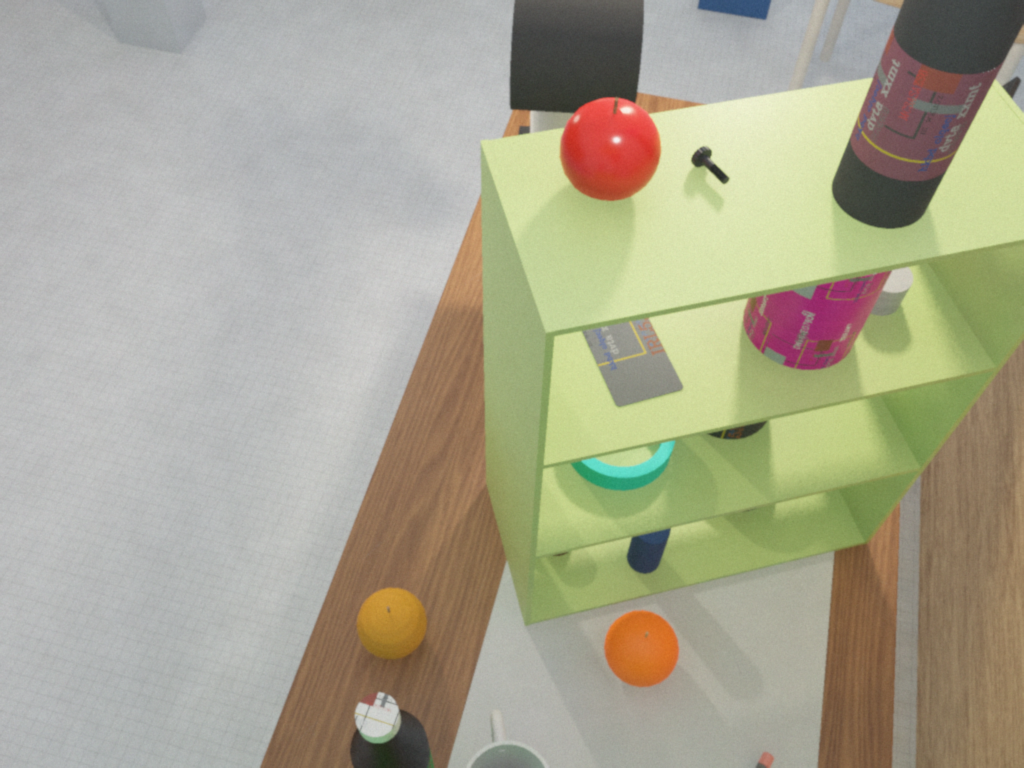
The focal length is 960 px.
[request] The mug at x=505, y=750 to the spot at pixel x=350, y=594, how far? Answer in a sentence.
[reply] From the mug at x=505, y=750 to the spot at pixel x=350, y=594 it is 9.8 inches.
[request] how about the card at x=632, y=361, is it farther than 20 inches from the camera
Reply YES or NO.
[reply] YES
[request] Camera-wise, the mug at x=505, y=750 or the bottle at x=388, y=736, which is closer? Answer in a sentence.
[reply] Comparing how far the mug at x=505, y=750 and the bottle at x=388, y=736 are from the camera, the nearer is the bottle.
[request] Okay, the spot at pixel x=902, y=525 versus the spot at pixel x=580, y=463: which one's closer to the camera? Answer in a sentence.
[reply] Looking at the spot at pixel x=902, y=525 and the spot at pixel x=580, y=463, the camera sits closer to the spot at pixel x=580, y=463.
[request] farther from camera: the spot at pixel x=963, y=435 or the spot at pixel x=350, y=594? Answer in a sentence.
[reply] Between the spot at pixel x=963, y=435 and the spot at pixel x=350, y=594, the object deeper in the scene is the spot at pixel x=963, y=435.
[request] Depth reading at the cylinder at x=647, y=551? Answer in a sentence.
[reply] In this image, the depth of the cylinder at x=647, y=551 is roughly 36.1 inches.
